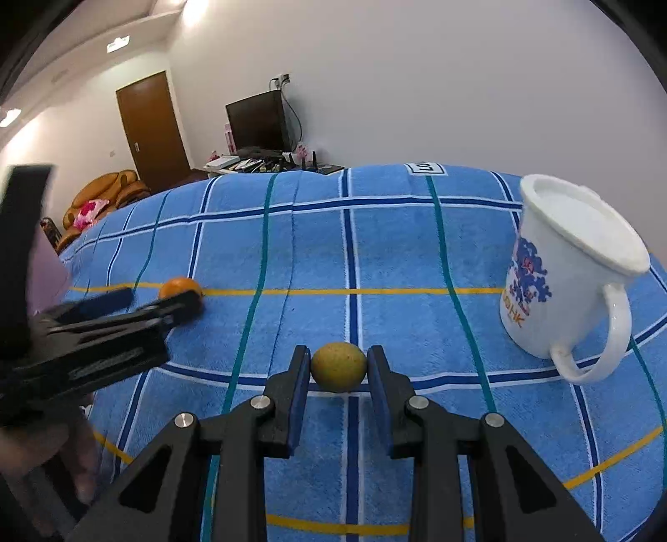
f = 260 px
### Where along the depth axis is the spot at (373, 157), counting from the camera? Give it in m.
about 1.230 meters

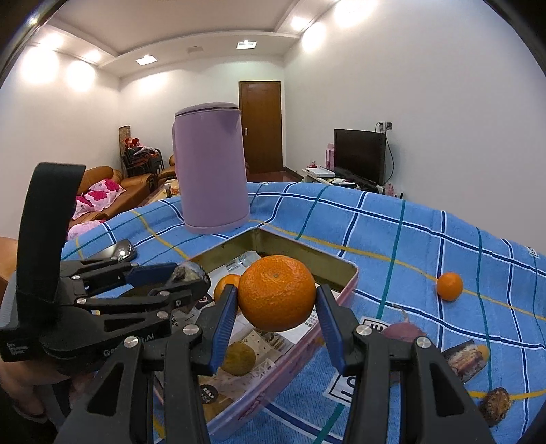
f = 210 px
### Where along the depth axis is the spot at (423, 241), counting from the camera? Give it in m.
about 0.264 meters

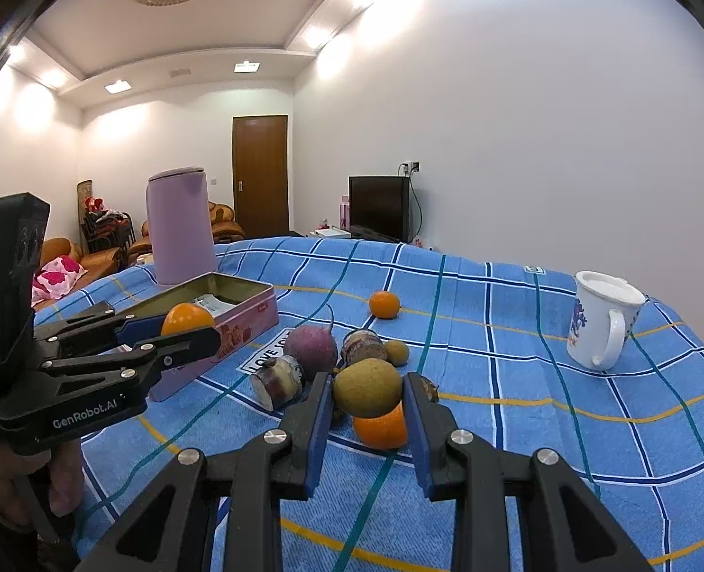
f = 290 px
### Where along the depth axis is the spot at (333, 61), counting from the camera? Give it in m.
about 2.607 meters

